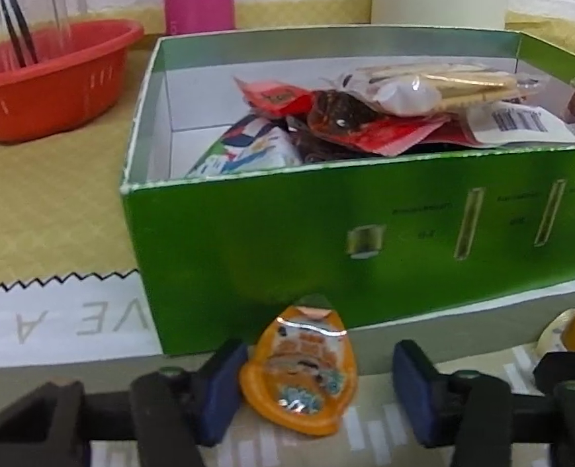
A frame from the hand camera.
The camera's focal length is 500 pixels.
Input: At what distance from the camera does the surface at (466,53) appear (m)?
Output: roughly 0.343 m
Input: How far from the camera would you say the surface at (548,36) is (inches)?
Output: roughly 19.5 in
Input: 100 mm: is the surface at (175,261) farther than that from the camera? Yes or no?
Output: yes
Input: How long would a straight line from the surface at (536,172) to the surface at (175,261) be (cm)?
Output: roughly 12.4 cm
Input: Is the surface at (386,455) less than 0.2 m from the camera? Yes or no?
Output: yes
